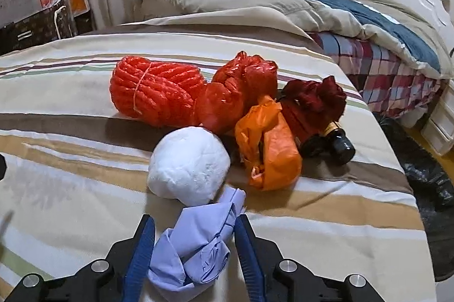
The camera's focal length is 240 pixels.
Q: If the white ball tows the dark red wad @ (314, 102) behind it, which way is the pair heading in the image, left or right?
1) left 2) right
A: 1
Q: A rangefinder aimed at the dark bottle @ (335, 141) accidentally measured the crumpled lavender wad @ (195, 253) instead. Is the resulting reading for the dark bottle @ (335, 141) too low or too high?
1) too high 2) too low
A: 2
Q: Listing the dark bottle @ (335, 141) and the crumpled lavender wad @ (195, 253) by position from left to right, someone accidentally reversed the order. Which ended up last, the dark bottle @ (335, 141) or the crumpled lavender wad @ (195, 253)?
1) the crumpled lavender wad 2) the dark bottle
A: 1
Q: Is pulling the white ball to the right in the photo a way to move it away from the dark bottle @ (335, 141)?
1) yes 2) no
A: 2
